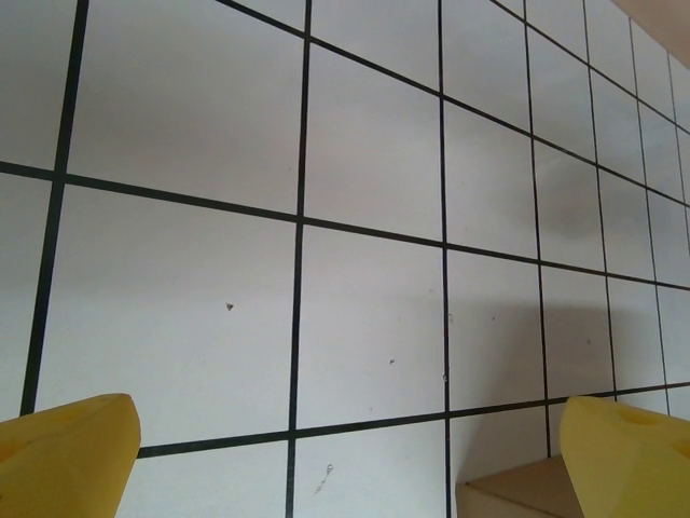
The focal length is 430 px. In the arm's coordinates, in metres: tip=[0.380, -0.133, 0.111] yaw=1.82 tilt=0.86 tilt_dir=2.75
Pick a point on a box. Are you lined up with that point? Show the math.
Box: at (535, 490)
Where the gripper would land if lowered straight down: (208, 382)
Error right in the image ≈ 0.177 m
Error up in the image ≈ -0.066 m
Image right, in the arm's axes = (cos(yaw), sin(yaw)) = (cos(1.82), sin(1.82)) = (-0.247, 0.969)
Image up, in the arm's axes = (-sin(yaw), cos(yaw)) = (-0.969, -0.247)
Move = error right × image right + error up × image up = 0.177 × (-0.247, 0.969) + (-0.066) × (-0.969, -0.247) = (0.020, 0.188) m
New position = tip + move = (0.380, -0.133) + (0.020, 0.188) = (0.400, 0.055) m
Distance to move = √(0.020² + 0.188²) = 0.189 m
Lined up (within 0.02 m)? 0.189 ≥ 0.02, so no
